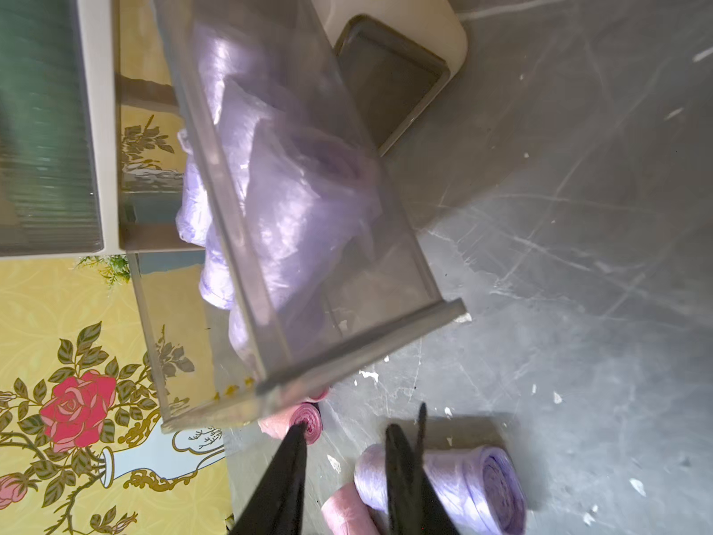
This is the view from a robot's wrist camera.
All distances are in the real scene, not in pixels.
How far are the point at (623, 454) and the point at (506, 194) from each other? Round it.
Approximately 12 centimeters.

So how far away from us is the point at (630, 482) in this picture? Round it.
I'd say 13 centimeters.

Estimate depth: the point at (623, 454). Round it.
It's 13 centimeters away.

